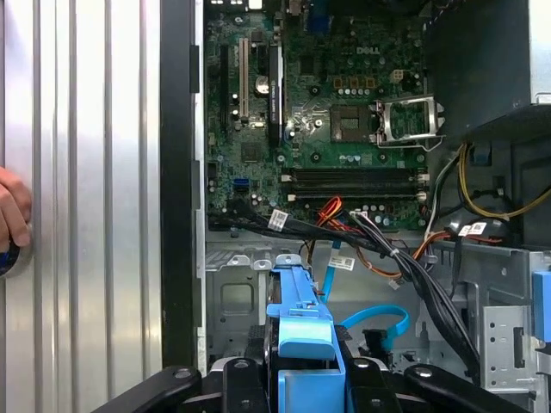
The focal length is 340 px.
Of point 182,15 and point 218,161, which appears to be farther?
point 218,161

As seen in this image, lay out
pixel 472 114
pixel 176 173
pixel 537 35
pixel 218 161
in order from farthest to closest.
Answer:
1. pixel 218 161
2. pixel 472 114
3. pixel 537 35
4. pixel 176 173

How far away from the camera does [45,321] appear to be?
383mm

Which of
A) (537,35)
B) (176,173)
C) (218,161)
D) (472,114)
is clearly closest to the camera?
(176,173)

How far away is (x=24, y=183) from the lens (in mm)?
382

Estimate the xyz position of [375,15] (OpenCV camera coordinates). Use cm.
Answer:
(11.2, -21.3, 37.1)

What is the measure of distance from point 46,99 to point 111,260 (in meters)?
0.199

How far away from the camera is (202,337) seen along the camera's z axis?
8.76 inches

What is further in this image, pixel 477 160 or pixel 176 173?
pixel 477 160

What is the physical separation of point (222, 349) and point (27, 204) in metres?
0.272

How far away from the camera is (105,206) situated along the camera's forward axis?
38.8 cm

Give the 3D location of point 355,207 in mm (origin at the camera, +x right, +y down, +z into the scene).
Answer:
(90, -3, 373)

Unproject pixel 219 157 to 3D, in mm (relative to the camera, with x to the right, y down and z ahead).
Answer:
(-58, -58, 374)

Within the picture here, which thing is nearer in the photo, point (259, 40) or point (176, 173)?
point (176, 173)

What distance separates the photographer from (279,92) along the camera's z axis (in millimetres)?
309

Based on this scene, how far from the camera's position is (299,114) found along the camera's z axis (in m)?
0.380

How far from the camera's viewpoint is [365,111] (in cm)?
38.1

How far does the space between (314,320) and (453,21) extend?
1.188 feet

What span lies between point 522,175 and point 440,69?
154mm

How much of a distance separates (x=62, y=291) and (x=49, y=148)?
0.163 m

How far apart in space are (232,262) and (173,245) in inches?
1.66

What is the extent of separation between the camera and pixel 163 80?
0.708 feet

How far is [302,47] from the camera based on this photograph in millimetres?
383
